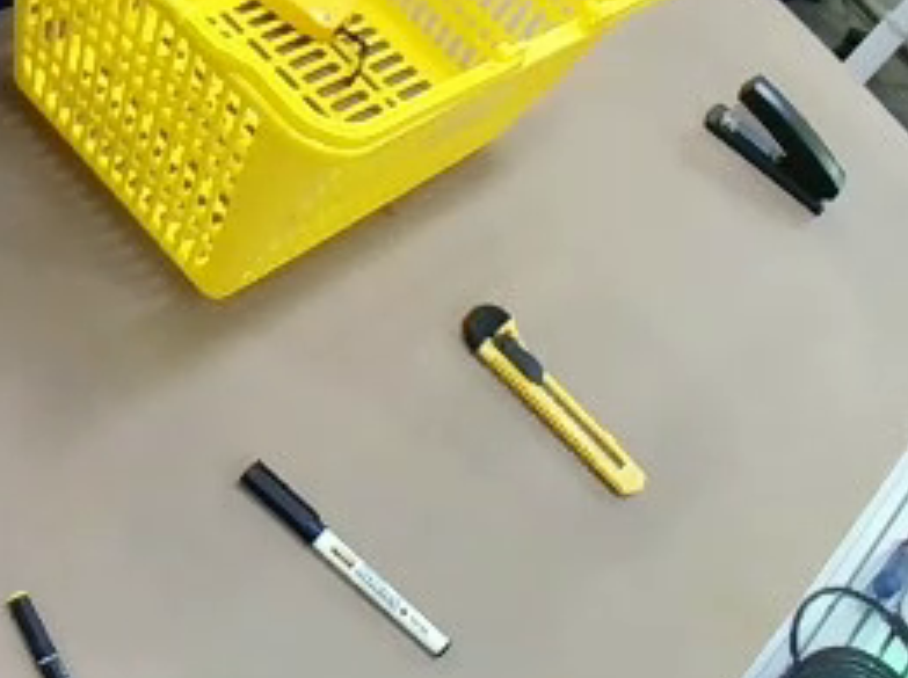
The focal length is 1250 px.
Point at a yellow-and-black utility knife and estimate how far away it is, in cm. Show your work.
Location: (492, 335)
Edge pixels: (470, 312), (642, 484)
Span in pixels = √((642 − 470)² + (484 − 312)²) = 243 px
True span ≈ 14.6 cm
Depth = focal length × true span / span in pixels = 1250 × 14.6 / 243 = 75.1 cm
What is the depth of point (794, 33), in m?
1.072
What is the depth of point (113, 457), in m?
0.621
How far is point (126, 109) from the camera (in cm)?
61.5
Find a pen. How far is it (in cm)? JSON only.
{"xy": [262, 481], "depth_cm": 63.7}
